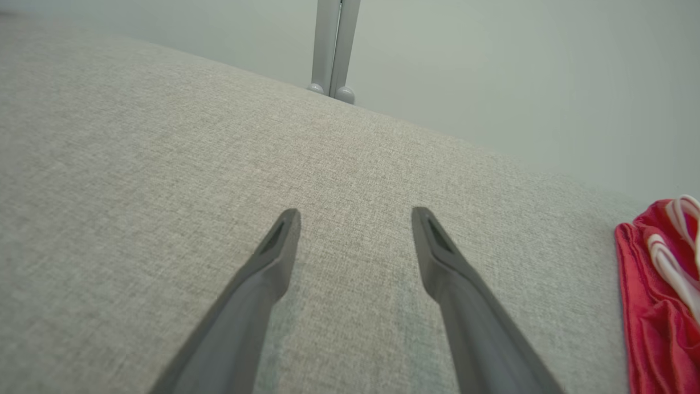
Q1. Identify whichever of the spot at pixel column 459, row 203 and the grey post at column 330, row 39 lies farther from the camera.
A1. The grey post at column 330, row 39

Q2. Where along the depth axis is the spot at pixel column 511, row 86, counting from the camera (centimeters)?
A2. About 48.1 cm

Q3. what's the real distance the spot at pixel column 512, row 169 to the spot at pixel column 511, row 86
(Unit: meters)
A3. About 0.358 m

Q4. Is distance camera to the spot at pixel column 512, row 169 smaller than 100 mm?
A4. No

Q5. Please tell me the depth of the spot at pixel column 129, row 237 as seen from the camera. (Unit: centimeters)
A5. About 11.0 cm

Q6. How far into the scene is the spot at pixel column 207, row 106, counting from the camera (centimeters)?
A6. About 19.4 cm

